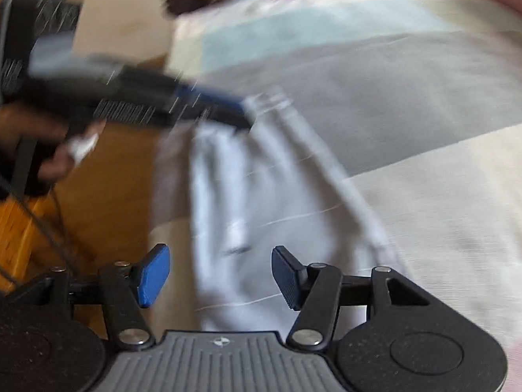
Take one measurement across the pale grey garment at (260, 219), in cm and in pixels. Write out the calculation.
Physical span ≈ 13.3 cm
Opposite edges: (193, 256), (345, 175)
Apparent span = sqrt((345 - 193)^2 + (256 - 175)^2) = 172 px
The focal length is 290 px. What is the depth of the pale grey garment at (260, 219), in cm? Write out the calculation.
Distance = focal length * physical span / apparent span = 290 * 13.3 / 172 = 22.4 cm
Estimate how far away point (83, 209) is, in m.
0.987
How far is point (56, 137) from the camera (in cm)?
18.9
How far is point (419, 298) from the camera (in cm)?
6.7
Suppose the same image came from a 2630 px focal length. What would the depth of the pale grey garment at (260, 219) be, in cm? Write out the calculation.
Distance = focal length * physical span / apparent span = 2630 * 13.3 / 172 = 203.4 cm
